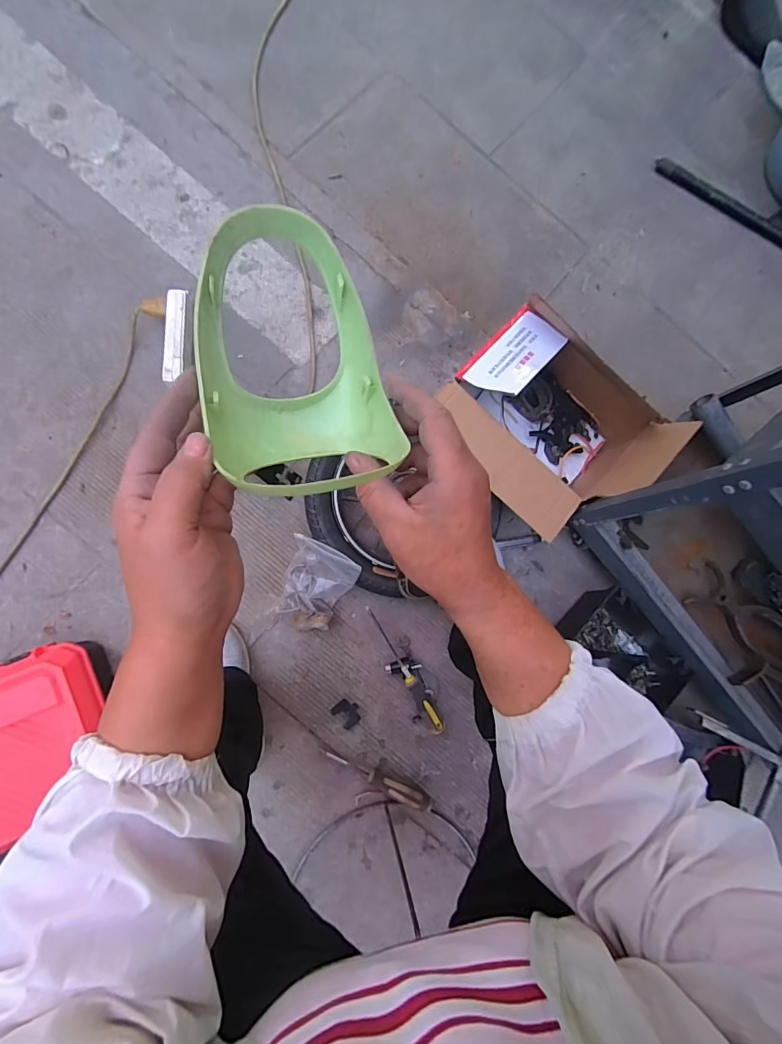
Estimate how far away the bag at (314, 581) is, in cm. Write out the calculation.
Opposite edges: (334, 549), (298, 628)
Actual size across the line of sight ≈ 15.5 cm
Size in pixels = √((334 − 298)² + (628 − 549)²) = 87 px
Focal length ≈ 430 px
Distance = focal length × actual size ÷ size in pixels = 430 × 15.5 ÷ 87 = 76.6 cm
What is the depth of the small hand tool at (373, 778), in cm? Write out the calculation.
Opposite edges: (321, 751), (431, 800)
Actual size across the line of sight ≈ 21.1 cm
Size in pixels = √((431 − 321)² + (800 − 751)²) = 120 px
Distance = focal length × actual size ÷ size in pixels = 430 × 21.1 ÷ 120 = 75.6 cm
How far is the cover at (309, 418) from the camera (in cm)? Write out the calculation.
Opposite edges: (232, 213), (326, 492)
Actual size across the line of sight ≈ 18.8 cm
Size in pixels = √((326 − 232)² + (492 − 213)²) = 294 px
Distance = focal length × actual size ÷ size in pixels = 430 × 18.8 ÷ 294 = 27.5 cm
